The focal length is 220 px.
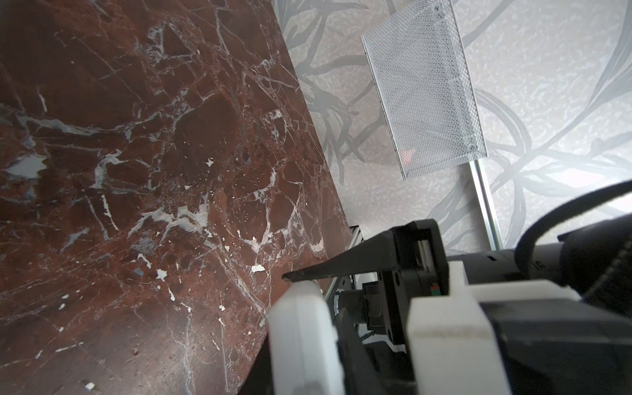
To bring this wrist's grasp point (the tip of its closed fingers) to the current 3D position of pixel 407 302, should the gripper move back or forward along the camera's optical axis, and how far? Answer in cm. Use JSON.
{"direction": "forward", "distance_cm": 3.1}

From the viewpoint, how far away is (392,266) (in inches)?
5.07

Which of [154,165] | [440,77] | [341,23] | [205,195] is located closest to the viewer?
[154,165]

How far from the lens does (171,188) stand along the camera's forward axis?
24.9 centimetres

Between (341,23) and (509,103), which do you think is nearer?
(509,103)

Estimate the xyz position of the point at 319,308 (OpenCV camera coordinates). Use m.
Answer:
(0.001, 0.030, 0.065)

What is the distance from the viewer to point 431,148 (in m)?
0.55

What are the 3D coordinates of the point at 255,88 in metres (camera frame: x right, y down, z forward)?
(-0.118, -0.201, 0.438)

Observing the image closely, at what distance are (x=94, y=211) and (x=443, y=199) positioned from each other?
0.73 meters

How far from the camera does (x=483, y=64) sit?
0.53m

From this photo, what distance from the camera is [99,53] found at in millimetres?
221

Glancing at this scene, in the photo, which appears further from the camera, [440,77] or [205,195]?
[440,77]

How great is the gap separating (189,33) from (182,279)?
0.32 m

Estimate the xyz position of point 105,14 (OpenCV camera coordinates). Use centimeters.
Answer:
(-22.1, -18.0, 23.4)

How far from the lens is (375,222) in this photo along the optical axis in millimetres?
747

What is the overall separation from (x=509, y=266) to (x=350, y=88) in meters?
0.62

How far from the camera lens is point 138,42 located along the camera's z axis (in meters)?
0.26

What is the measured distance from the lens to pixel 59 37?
19.7cm

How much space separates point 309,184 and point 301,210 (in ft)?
0.28

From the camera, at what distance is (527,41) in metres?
0.49

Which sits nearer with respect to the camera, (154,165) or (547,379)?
(547,379)

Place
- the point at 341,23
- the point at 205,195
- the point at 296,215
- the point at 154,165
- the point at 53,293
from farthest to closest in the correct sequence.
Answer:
the point at 341,23 > the point at 296,215 > the point at 205,195 > the point at 154,165 > the point at 53,293

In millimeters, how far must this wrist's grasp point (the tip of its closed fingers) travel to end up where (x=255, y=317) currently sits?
250

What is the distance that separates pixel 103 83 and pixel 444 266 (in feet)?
1.07

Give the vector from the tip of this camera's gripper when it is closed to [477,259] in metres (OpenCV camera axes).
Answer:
(0.108, -0.012, 0.051)

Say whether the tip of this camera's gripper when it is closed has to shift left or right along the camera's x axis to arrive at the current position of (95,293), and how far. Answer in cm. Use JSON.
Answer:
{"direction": "left", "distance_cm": 17.4}

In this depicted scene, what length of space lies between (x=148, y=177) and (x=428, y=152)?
557mm
